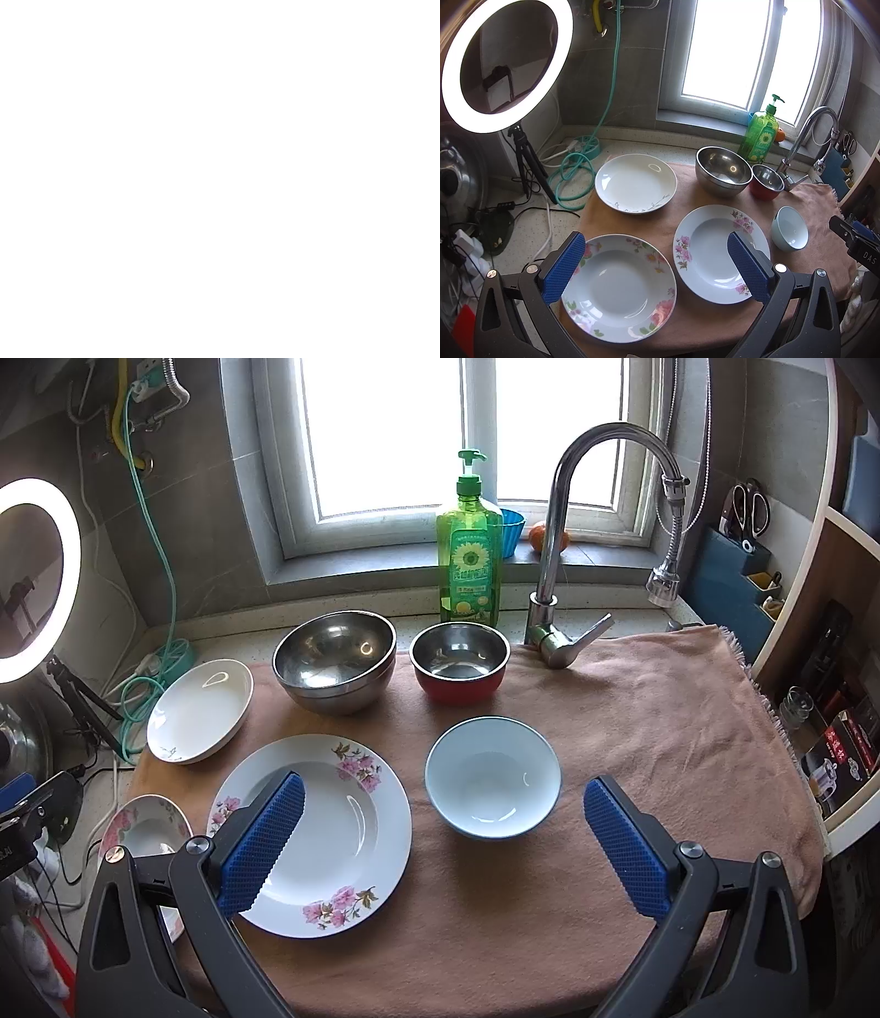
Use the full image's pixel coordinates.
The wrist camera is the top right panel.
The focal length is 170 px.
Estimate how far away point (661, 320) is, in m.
0.170
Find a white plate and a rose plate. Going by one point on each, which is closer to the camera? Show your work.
White plate: at (636, 183), depth ≈ 37.0 cm
Rose plate: at (618, 287), depth ≈ 21.9 cm
Depths: 21.9 < 37.0
Closer: rose plate
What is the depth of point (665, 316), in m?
0.174
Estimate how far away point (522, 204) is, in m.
0.319
